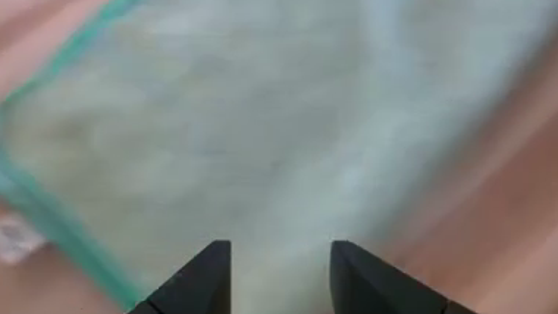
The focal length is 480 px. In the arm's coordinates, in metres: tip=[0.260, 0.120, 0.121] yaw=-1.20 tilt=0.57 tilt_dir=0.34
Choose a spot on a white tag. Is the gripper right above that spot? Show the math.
White tag: at (16, 241)
Going straight down, the gripper lands at: (261, 276)
Gap right in the picture ~ -0.124 m
Gap up in the picture ~ 0.018 m
Picture right, in the arm's axes = (cos(yaw), sin(yaw)) = (cos(-1.20), sin(-1.20)) = (0.362, -0.932)
Picture up, in the arm's axes = (-sin(yaw), cos(yaw)) = (0.932, 0.362)
Move = gap right * picture right + gap up * picture up = -0.124 * (0.362, -0.932) + 0.018 * (0.932, 0.362) = (-0.028, 0.122) m
Goal = tip + move = (0.260, 0.120) + (-0.028, 0.122) = (0.232, 0.242) m
Distance to move = sqrt((-0.028)**2 + 0.122**2) = 0.125 m
Lined up (within 0.02 m)? 0.125 >= 0.02, so no
